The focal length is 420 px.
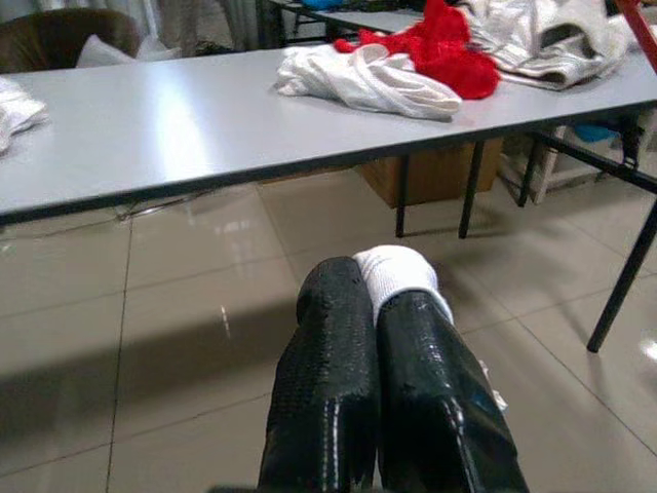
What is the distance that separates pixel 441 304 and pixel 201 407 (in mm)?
1017

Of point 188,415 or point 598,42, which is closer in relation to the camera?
point 598,42

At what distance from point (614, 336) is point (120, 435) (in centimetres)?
126.5

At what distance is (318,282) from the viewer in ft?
0.267

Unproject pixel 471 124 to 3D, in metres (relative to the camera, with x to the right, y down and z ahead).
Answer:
(0.175, -0.157, 0.524)

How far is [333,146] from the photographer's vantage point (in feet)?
1.558

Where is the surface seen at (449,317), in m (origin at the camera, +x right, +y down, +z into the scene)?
(0.021, 0.012, 0.074)

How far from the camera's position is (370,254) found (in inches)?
3.57

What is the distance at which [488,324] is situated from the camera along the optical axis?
46.21 inches

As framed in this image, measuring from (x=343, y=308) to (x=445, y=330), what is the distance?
17 millimetres

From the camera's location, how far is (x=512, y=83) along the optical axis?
673 millimetres

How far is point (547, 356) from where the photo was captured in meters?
1.077

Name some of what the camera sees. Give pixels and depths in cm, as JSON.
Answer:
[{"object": "cloth", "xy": [395, 272], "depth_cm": 8.3}]

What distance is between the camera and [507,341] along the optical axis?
1.121 meters

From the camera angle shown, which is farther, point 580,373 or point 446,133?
point 580,373

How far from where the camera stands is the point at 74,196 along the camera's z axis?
39.7 centimetres

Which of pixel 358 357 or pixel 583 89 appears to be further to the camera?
pixel 583 89

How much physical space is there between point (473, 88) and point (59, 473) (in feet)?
3.515
